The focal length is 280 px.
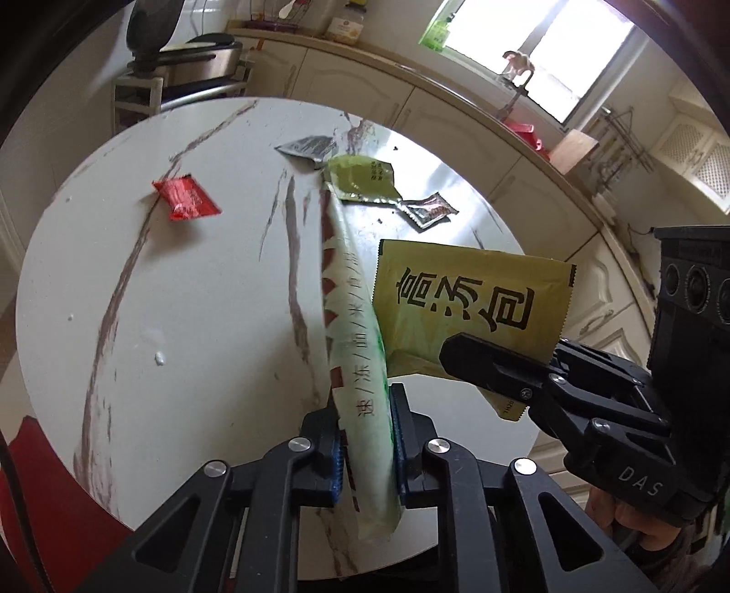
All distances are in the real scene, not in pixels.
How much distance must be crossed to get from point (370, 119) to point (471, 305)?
1020 millimetres

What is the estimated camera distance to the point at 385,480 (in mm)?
84

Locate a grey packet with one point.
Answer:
(307,147)

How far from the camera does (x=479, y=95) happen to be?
1011mm

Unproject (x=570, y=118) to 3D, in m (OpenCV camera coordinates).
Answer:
(1.070, -1.040, 0.940)

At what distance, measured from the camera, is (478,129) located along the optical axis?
0.767 metres

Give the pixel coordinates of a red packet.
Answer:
(185, 200)

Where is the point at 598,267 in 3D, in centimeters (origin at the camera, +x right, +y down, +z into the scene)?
(80.3, -17.7, 74.7)

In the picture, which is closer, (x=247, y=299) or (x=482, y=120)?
(x=247, y=299)

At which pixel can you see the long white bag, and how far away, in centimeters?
(351, 329), 11.2 centimeters

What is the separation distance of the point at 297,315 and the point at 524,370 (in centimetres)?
17.5

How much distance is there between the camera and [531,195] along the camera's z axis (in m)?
0.857

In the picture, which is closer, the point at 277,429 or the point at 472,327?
the point at 472,327

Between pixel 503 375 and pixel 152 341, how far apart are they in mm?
231

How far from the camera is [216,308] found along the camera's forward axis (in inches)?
8.43

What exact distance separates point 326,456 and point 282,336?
6.04 inches

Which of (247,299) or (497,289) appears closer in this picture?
(497,289)

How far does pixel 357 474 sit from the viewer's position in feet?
0.284

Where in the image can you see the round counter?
[192, 292]

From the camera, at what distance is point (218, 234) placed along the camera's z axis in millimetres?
253

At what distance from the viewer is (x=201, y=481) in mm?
62

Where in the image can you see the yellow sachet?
(466, 297)
